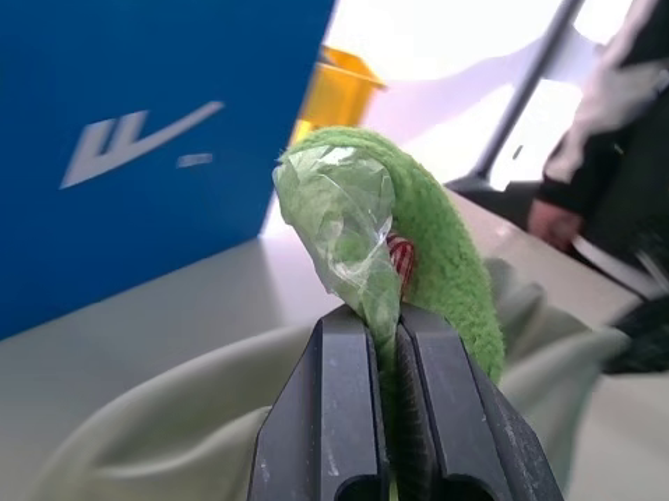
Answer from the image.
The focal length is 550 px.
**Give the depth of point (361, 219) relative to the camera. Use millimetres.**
94 mm, roughly.

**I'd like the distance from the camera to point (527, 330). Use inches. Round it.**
It's roughly 9 in from the lens.

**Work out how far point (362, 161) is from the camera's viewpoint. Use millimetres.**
Roughly 104 mm.

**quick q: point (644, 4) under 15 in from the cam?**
No.

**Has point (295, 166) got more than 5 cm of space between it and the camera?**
Yes.

